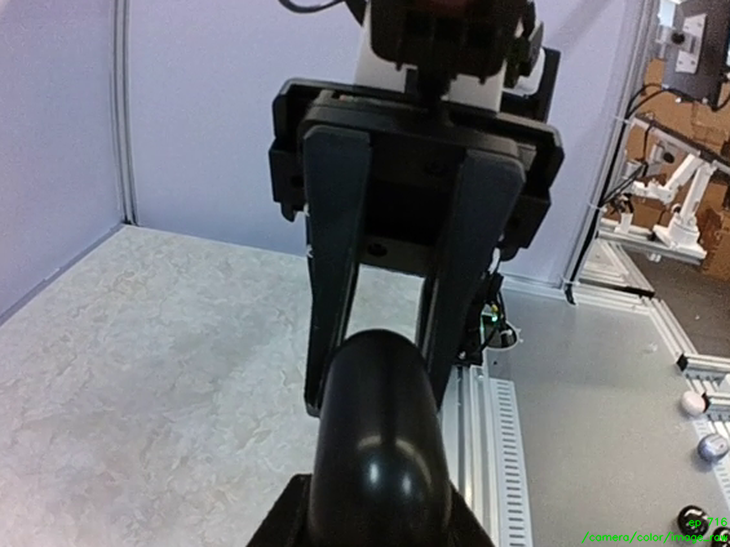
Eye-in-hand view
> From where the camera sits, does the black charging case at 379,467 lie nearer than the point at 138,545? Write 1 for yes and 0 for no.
1
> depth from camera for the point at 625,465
About 49.3 centimetres.
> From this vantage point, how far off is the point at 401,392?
About 8.4 centimetres.
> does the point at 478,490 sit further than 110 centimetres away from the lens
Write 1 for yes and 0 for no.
0
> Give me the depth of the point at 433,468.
About 7.1 centimetres.
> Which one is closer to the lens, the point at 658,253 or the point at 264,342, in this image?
The point at 264,342.
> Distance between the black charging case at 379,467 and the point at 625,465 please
About 60.1 centimetres.
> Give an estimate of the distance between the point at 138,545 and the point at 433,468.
About 43.7 centimetres.
